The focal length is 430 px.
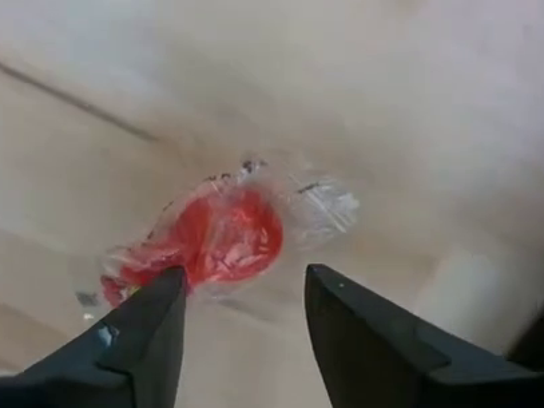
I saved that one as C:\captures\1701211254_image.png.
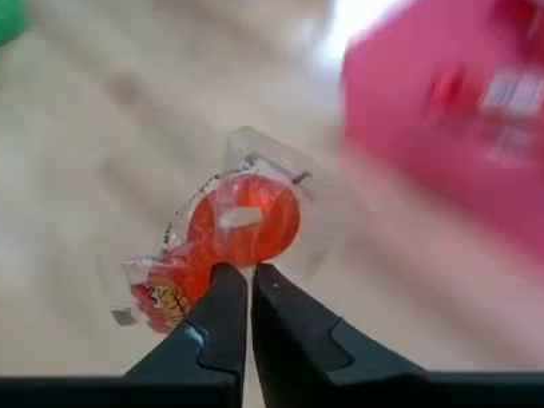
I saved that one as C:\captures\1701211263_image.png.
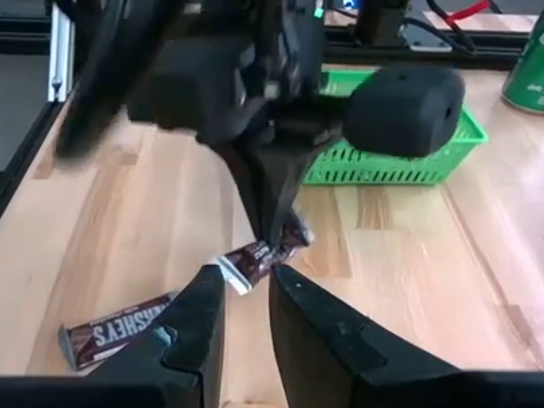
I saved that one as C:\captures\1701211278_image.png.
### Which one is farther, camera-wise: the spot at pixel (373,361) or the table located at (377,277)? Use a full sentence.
Ranking the spot at pixel (373,361) and the table located at (377,277) by depth, the farther comes out as the table located at (377,277).

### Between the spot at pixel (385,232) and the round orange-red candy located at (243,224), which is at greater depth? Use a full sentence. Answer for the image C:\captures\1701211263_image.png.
Of the spot at pixel (385,232) and the round orange-red candy located at (243,224), the more distant from the viewpoint is the spot at pixel (385,232).

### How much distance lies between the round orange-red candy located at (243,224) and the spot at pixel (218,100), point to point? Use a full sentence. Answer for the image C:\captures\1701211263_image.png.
The estimated distance from the spot at pixel (218,100) to the round orange-red candy located at (243,224) is 8.9 inches.

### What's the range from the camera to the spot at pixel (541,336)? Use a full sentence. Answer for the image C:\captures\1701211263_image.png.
The spot at pixel (541,336) lies at roughly 9.1 inches from the camera.

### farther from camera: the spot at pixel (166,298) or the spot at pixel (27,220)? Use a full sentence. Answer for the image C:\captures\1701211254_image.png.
Of the spot at pixel (166,298) and the spot at pixel (27,220), the one farther from the camera is the spot at pixel (27,220).

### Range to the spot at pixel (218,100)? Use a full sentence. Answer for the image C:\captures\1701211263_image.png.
Along the camera's viewing axis, the spot at pixel (218,100) is 12.6 inches out.

